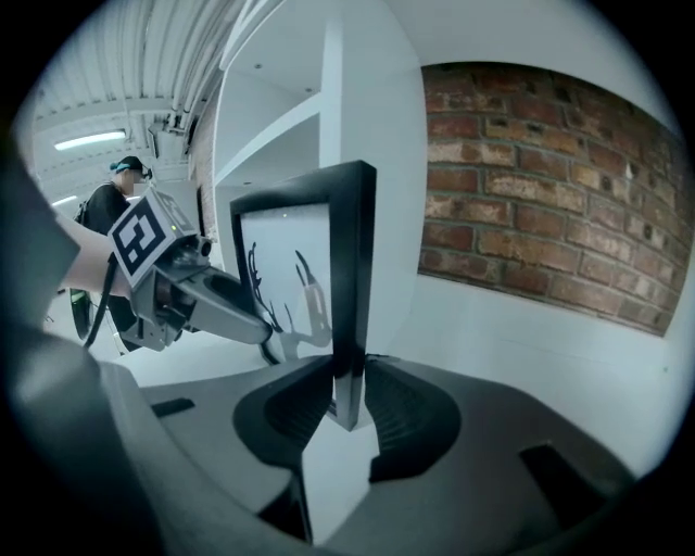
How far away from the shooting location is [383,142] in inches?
4.53

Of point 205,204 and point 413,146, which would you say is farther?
point 205,204

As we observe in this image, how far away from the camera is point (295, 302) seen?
4.86 inches

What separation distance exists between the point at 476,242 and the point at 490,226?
0.04 metres

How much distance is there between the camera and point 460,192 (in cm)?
27.3

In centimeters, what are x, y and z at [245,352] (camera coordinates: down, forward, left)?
(11.7, 20.9, 15.1)

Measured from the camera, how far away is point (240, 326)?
136 mm

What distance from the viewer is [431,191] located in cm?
30.7

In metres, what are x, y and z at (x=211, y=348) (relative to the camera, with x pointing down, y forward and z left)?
(0.118, 0.204, 0.216)

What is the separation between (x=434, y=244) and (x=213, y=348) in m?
0.47

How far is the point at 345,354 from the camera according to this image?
0.10m

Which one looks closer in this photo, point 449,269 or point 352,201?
point 352,201

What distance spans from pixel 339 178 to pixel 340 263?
45 mm

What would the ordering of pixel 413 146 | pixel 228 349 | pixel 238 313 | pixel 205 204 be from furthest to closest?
pixel 205 204, pixel 228 349, pixel 413 146, pixel 238 313

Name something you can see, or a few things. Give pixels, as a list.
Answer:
- red brick wall (543,207)

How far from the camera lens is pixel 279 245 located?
119 millimetres

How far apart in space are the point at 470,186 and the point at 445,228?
0.10m

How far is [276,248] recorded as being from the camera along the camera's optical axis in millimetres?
121
